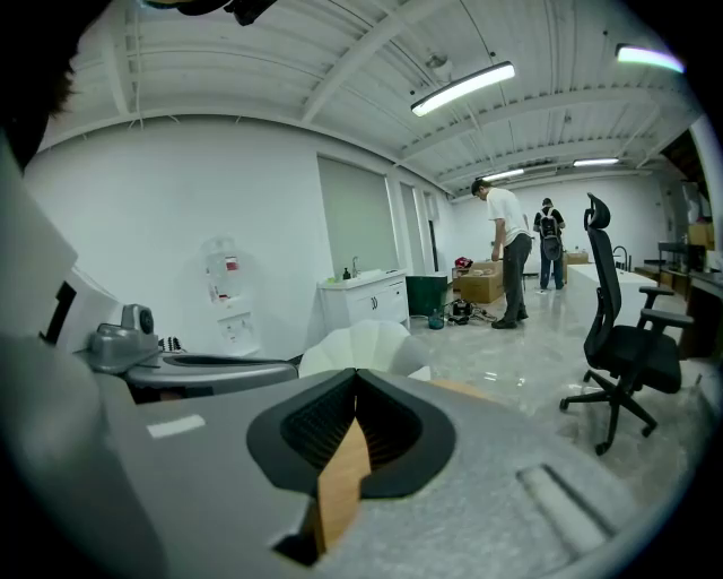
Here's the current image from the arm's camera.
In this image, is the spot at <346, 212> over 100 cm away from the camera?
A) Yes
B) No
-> A
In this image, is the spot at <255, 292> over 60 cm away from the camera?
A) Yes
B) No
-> A
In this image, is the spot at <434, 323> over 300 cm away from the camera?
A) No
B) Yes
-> A
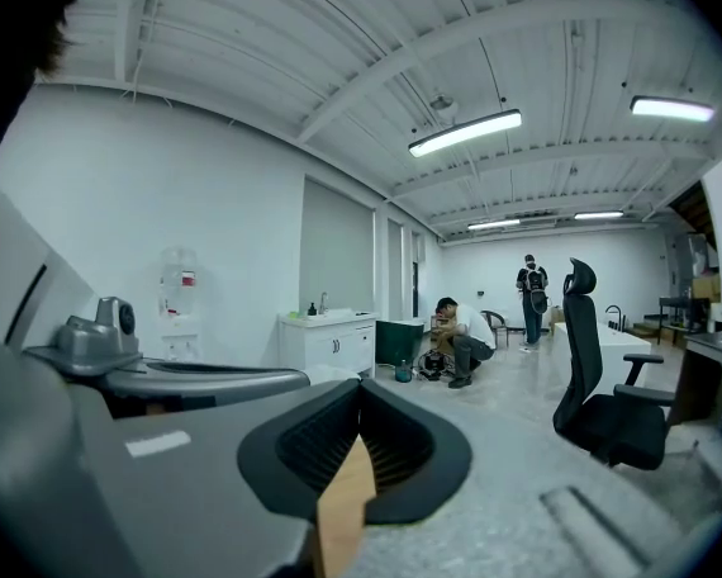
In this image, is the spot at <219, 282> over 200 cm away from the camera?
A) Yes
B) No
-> B
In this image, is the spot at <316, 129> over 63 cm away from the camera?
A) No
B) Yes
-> B
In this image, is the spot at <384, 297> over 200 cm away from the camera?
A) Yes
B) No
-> A
